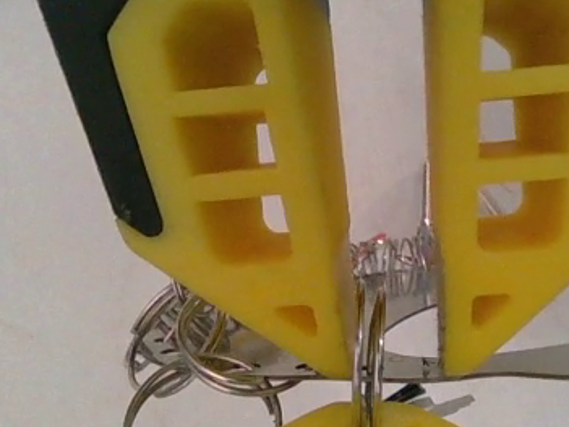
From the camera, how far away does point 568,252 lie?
0.251ft

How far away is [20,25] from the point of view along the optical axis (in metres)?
0.34

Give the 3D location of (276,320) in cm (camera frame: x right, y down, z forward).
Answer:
(-0.1, 1.4, 8.7)

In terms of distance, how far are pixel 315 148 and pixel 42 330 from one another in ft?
0.99

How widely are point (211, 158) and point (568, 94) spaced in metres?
0.04

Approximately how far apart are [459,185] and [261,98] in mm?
25

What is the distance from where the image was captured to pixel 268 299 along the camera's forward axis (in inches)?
3.39

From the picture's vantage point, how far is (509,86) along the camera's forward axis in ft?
0.22

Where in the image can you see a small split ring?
(372, 315)

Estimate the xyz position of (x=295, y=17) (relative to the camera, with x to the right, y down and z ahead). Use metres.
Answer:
(0.001, -0.023, 0.076)

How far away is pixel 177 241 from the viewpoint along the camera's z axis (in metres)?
0.08

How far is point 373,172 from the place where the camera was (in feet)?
0.92

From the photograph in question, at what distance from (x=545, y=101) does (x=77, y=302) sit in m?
0.30

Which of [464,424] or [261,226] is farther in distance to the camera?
[464,424]

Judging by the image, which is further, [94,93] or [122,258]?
[122,258]

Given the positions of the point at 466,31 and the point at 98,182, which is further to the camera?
the point at 98,182

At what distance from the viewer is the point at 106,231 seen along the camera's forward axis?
328mm

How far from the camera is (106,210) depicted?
328 mm
